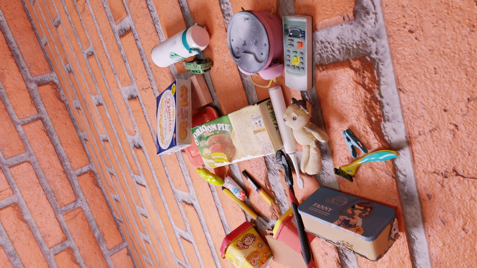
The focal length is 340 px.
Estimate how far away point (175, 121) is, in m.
0.94
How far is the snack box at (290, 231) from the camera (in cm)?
76.6
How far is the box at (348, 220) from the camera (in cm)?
64.5
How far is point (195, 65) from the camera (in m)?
0.86
